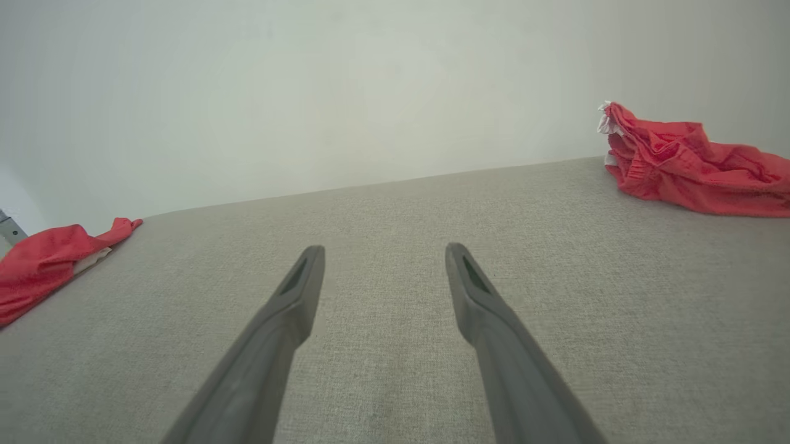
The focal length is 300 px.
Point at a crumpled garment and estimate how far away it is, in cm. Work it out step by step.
Position in the image: (685, 163)
Endpoints: (683, 207), (702, 128)
Apparent size = √((702 − 683)² + (207 − 128)²) = 81 px
Real size ≈ 6.5 cm
Distance from the camera = focal length × real size ÷ apparent size = 300 × 6.5 ÷ 81 = 24.1 cm
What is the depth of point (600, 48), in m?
0.46
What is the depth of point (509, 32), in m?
0.47
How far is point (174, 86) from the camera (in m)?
0.60
